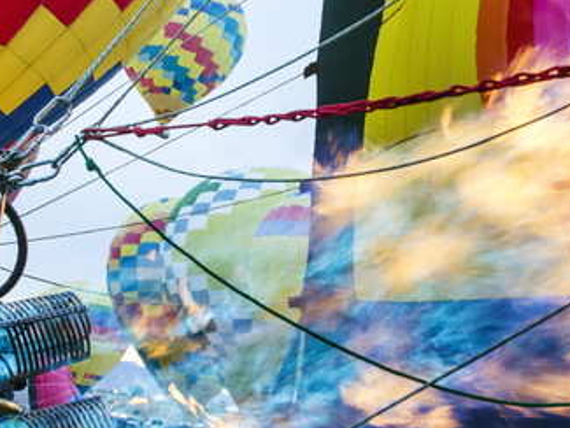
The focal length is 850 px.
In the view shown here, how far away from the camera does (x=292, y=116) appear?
1899mm

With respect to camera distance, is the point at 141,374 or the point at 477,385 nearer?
the point at 477,385

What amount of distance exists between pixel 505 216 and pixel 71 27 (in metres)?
4.24

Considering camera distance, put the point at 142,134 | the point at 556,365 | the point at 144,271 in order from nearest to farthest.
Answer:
the point at 142,134 → the point at 556,365 → the point at 144,271

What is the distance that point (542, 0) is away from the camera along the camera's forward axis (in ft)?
10.3

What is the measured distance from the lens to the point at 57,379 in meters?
6.80

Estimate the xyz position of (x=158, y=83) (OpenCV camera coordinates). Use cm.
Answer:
(-180, -186, 1206)

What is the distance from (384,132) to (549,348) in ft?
3.66

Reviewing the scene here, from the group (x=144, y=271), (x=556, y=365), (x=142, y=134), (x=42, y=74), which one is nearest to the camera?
(x=142, y=134)

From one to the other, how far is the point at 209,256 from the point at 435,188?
541 centimetres

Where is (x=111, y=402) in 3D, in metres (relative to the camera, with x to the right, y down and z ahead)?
(-0.42, 0.46, 2.04)

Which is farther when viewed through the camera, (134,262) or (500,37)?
(134,262)

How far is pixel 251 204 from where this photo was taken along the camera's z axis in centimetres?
897

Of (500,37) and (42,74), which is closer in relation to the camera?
(500,37)

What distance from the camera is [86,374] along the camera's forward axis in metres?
14.4

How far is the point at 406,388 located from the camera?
11.2 feet

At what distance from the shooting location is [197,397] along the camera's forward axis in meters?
7.72

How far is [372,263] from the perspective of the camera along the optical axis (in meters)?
3.50

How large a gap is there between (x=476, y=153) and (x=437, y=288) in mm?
525

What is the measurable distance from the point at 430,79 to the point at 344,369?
1.28 m

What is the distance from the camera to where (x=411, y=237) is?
11.1 ft

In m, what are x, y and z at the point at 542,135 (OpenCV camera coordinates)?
(0.89, -0.27, 3.00)

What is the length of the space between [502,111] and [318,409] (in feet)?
4.98
